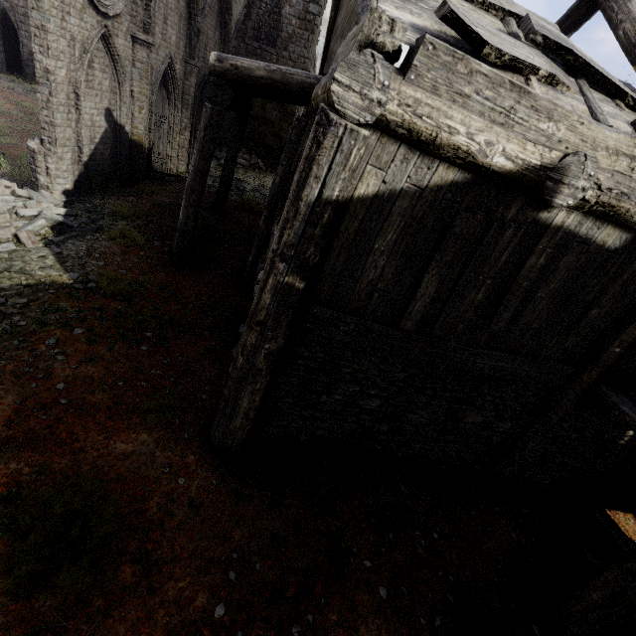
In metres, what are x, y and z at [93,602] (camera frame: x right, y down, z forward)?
(-2.32, 2.95, 3.29)

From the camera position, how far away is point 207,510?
428cm

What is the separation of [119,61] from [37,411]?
1125 cm

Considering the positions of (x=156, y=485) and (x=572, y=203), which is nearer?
(x=572, y=203)

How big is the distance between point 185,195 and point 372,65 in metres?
6.16

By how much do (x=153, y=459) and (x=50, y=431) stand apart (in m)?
1.43

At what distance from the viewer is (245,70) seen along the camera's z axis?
21.4 feet

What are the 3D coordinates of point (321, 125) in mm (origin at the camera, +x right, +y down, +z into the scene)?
(33, -1852, 3062)

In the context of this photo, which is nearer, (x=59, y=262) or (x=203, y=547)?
(x=203, y=547)

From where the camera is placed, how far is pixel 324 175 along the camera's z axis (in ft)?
10.3

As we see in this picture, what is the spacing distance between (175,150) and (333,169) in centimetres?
1550

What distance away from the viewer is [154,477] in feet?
14.4

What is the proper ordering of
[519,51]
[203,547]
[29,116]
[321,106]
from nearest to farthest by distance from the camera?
[321,106] < [519,51] < [203,547] < [29,116]

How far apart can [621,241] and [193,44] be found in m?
17.3

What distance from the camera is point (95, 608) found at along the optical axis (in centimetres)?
327

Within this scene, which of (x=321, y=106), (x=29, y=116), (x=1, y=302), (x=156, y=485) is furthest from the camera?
(x=29, y=116)

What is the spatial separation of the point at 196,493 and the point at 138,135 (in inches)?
515

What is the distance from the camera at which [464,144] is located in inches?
127

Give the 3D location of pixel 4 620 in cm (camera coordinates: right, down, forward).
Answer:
(-297, 287, 301)

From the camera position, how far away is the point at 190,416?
5.24 meters

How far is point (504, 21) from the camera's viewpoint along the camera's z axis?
163 inches

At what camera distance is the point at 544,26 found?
12.3ft
